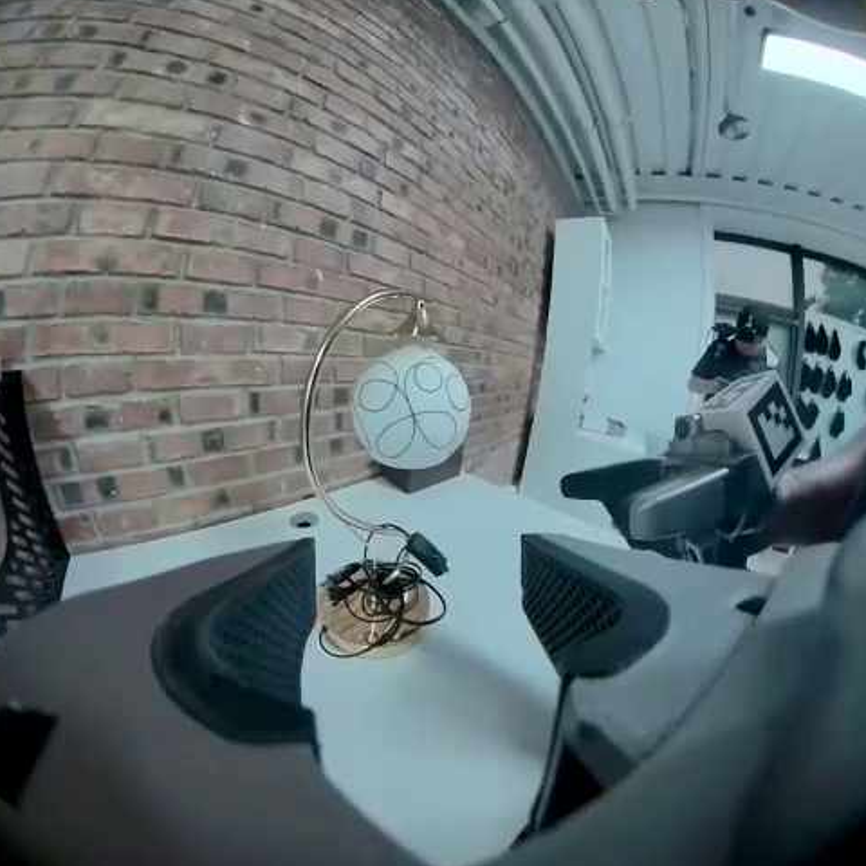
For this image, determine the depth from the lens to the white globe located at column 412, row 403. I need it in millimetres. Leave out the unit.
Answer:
246
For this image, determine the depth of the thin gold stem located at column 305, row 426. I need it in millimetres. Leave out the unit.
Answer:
203
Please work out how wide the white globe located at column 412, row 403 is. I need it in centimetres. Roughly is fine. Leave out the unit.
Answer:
12
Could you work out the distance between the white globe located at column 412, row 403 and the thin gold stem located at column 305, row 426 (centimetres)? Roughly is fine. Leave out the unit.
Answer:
9
